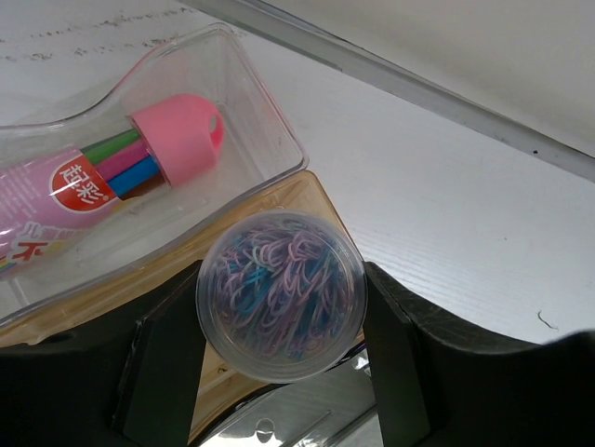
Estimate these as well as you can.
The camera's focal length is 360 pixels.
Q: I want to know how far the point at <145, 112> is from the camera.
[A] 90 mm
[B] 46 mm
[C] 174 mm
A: C
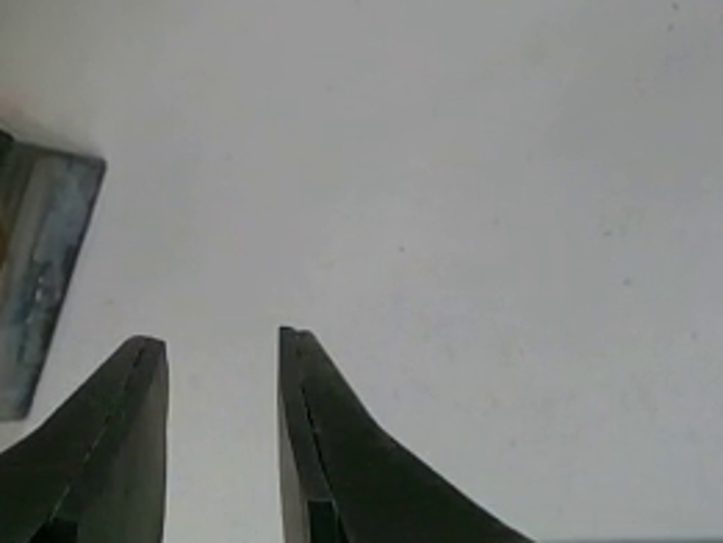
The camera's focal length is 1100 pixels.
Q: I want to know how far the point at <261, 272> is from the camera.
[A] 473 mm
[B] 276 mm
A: A
